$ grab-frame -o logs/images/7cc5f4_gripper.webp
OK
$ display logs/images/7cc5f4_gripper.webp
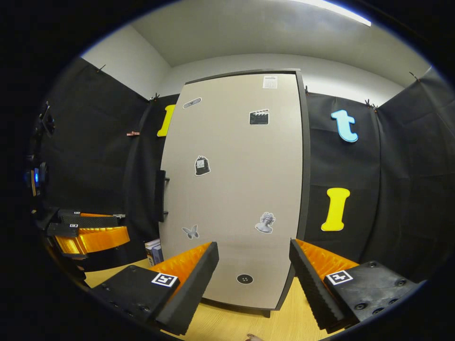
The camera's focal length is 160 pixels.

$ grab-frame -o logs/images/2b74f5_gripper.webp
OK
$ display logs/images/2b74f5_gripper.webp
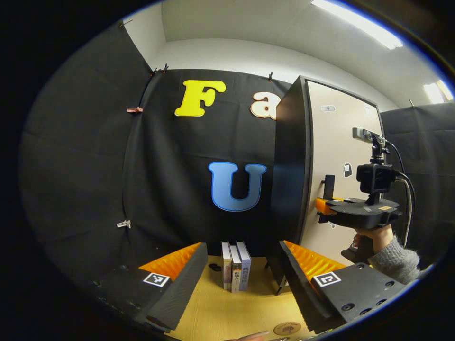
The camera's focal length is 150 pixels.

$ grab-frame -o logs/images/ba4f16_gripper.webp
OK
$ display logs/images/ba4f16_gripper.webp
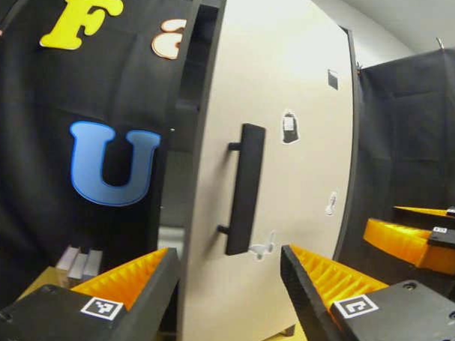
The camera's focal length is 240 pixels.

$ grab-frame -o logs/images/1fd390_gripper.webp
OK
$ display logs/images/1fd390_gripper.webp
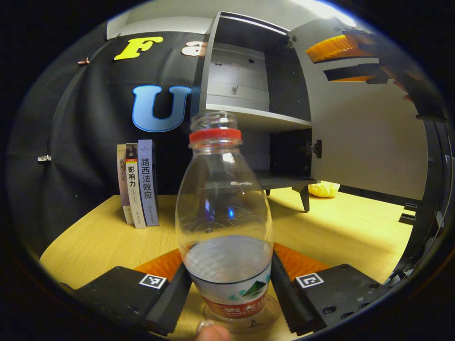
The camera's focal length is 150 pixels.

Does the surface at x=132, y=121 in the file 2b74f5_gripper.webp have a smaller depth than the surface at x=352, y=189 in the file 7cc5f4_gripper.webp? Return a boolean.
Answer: False
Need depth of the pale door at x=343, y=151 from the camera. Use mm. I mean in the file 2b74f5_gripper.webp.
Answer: 354 mm
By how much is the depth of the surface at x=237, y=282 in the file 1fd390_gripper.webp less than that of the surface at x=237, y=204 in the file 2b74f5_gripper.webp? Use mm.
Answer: 742 mm
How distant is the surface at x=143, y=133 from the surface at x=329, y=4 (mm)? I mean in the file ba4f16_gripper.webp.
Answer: 1690 mm
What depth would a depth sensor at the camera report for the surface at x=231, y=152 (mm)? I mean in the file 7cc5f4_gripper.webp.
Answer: 321 mm
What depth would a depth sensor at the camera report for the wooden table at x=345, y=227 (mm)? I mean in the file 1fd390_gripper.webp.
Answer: 320 mm
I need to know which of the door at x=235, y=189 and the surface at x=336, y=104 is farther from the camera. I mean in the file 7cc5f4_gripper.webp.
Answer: The surface at x=336, y=104
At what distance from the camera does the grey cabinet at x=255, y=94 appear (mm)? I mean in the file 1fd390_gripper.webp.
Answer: 627 mm
